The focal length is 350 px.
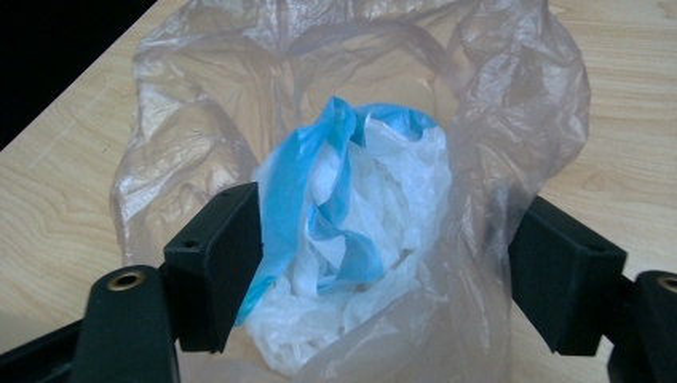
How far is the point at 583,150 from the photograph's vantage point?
0.23 metres

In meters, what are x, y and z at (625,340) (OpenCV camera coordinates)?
(0.056, 0.029, 0.067)

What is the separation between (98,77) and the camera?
18.60 inches

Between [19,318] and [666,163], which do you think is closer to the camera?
[666,163]

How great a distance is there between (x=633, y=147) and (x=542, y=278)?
0.689 feet

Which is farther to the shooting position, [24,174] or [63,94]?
[63,94]

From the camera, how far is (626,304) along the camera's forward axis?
2.62 inches

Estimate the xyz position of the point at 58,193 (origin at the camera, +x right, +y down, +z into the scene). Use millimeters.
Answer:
(-293, 3, 361)

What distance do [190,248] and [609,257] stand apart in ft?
0.27

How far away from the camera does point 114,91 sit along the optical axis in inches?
17.34

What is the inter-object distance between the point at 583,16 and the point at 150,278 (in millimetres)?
372

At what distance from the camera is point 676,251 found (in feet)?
0.62

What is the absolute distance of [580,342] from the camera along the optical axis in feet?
0.24

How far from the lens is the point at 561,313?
0.07 m

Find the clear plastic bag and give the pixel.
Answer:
[352,200]

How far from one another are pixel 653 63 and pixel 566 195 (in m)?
0.13

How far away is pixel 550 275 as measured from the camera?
0.257 ft

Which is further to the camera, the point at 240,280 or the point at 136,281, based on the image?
the point at 240,280
